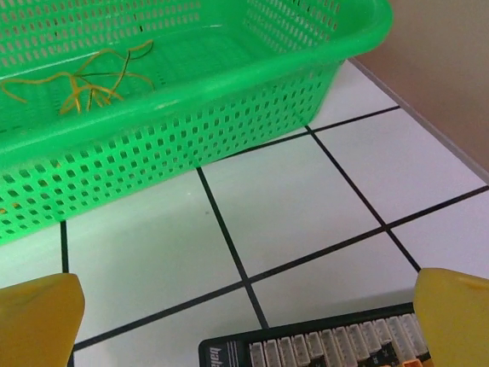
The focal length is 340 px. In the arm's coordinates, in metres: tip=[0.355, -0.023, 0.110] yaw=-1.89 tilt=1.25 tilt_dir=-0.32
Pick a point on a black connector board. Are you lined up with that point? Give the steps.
Black connector board: pixel (324, 346)
Where the gripper would land, going straight down: below the image
Offset right in the image: about 0.036 m
Offset up in the image: about 0.010 m
Image right, in the arm's axes = (cos(yaw), sin(yaw)) = (cos(-1.89), sin(-1.89)) = (-0.314, -0.949)
Image up, in the arm's axes = (-sin(yaw), cos(yaw)) = (0.949, -0.314)
Move = offset right * image right + offset up * image up = 0.036 * (-0.314, -0.949) + 0.010 * (0.949, -0.314) = (-0.002, -0.037) m
Goal = tip + move = (0.355, -0.023) + (-0.002, -0.037) = (0.353, -0.060) m
Distance to move = sqrt((-0.002)^2 + (-0.037)^2) = 0.037 m
Lined up (within 0.02 m)? 0.037 >= 0.02, so no
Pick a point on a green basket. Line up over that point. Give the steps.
Green basket: pixel (221, 119)
Where the gripper would land, going straight down: below the image
Offset right in the image: about -0.012 m
Offset up in the image: about 0.127 m
Image right, in the arm's axes = (cos(yaw), sin(yaw)) = (cos(-1.89), sin(-1.89)) = (-0.314, -0.949)
Image up, in the arm's axes = (-sin(yaw), cos(yaw)) = (0.949, -0.314)
Move = offset right * image right + offset up * image up = -0.012 * (-0.314, -0.949) + 0.127 * (0.949, -0.314) = (0.124, -0.028) m
Goal = tip + move = (0.355, -0.023) + (0.124, -0.028) = (0.479, -0.051) m
Distance to move = sqrt(0.124^2 + (-0.028)^2) = 0.127 m
Lined up to begin with (within 0.02 m)? 0.127 >= 0.02, so no
